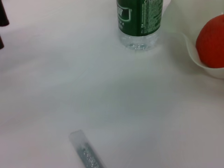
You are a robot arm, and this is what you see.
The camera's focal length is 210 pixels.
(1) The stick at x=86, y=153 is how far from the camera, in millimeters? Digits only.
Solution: 202
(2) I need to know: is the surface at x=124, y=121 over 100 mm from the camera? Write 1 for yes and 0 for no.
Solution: 1
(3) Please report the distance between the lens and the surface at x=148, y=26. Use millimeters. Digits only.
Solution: 268
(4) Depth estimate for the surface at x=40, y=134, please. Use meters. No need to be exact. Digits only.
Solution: 0.23
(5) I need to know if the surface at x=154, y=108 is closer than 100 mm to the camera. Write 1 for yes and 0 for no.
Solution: 0
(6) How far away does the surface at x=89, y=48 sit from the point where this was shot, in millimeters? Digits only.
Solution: 316
